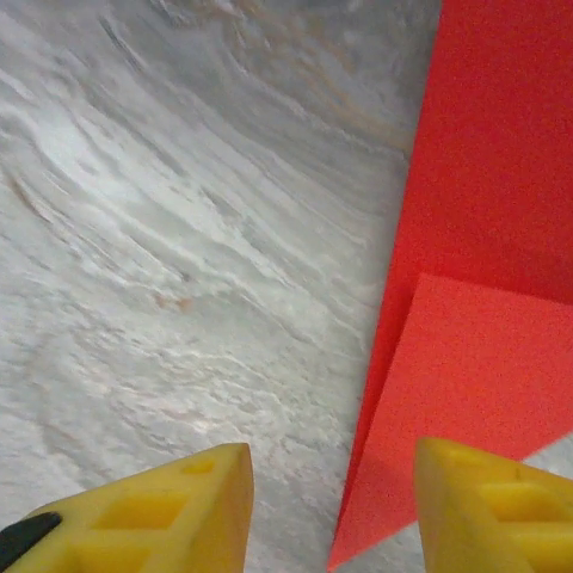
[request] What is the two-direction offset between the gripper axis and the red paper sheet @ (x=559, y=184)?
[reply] In the gripper's own frame, pointing the fingers straight at the red paper sheet @ (x=559, y=184) calls for a shift of 2.5 in right and 1.7 in up.
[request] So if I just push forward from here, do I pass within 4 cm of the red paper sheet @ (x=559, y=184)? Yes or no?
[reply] no
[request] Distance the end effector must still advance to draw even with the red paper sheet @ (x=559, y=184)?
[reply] The red paper sheet @ (x=559, y=184) is 2.4 in ahead.
